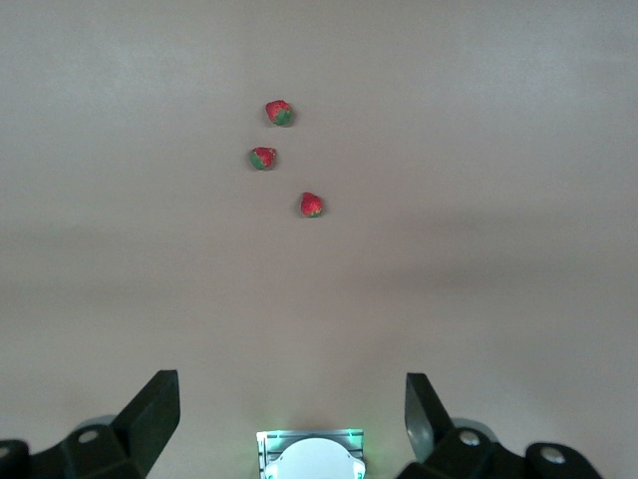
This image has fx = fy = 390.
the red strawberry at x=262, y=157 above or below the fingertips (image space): above
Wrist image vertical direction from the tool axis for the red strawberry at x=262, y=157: up
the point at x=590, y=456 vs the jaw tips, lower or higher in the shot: lower
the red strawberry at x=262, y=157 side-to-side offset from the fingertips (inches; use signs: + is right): -2.7
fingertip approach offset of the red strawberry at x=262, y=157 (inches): 15.7
